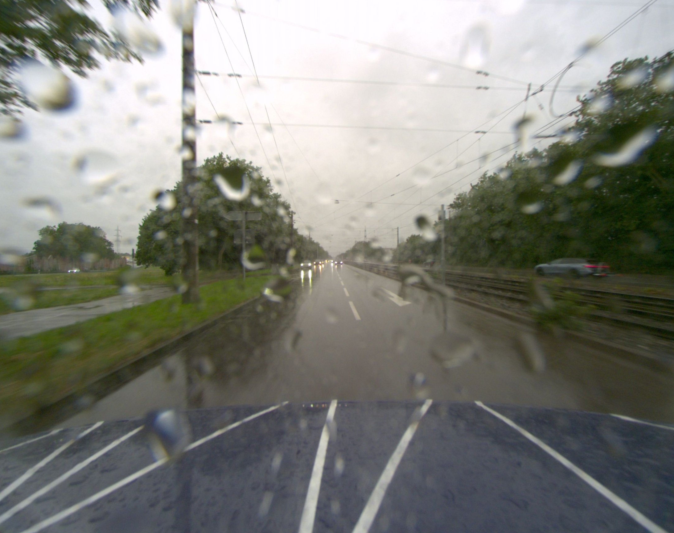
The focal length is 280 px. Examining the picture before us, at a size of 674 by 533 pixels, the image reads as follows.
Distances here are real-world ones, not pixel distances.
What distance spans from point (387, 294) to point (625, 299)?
333 inches

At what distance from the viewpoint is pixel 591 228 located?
28.7m

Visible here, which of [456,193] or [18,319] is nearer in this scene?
[18,319]

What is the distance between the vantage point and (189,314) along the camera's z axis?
25.2 feet

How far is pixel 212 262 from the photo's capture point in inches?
1576

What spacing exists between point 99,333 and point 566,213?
3802 centimetres

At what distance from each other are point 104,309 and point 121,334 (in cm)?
644

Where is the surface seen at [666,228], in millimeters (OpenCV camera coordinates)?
(25733, -2984, 22070)

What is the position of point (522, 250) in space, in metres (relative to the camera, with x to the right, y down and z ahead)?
(24.53, -2.22, 37.37)

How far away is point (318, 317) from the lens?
7.95m

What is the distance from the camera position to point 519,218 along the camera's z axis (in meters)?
40.6

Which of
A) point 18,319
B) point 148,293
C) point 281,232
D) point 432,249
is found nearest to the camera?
point 18,319

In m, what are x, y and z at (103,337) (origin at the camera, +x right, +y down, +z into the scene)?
(-4.72, 1.43, 5.67)

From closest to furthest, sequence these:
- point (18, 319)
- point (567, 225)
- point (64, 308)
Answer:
point (18, 319) < point (64, 308) < point (567, 225)

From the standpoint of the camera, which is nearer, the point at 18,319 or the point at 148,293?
the point at 18,319

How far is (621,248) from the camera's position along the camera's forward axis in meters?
25.2

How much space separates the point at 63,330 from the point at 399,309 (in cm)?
921

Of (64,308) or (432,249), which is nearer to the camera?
(64,308)

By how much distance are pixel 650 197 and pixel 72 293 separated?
145 ft

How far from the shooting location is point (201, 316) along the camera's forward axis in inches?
293

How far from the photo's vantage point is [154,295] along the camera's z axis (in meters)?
14.2

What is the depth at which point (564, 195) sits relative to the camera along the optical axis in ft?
95.4

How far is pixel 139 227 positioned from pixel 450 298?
229 ft
